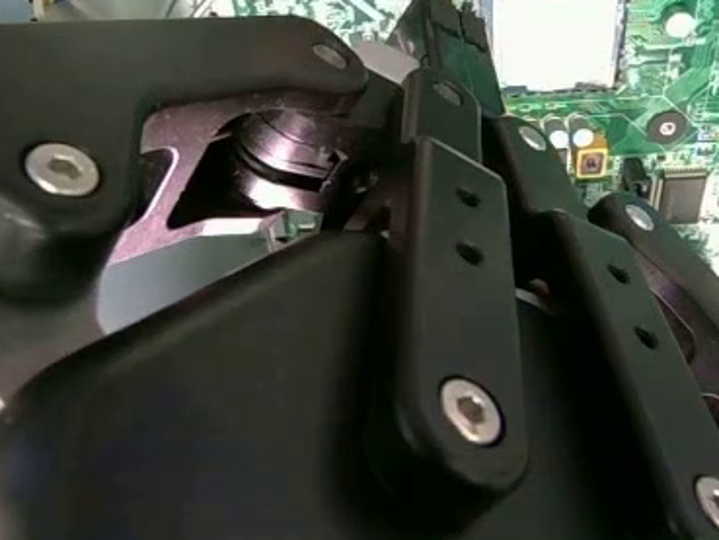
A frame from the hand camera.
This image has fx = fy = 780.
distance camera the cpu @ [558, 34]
That's 8.1 inches.
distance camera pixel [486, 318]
That's 3.2 inches.
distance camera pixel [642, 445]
That's 3.1 inches.
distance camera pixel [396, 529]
That's 2.6 inches.
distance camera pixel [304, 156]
That's 4.7 inches.
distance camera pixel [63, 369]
That's 2.5 inches.
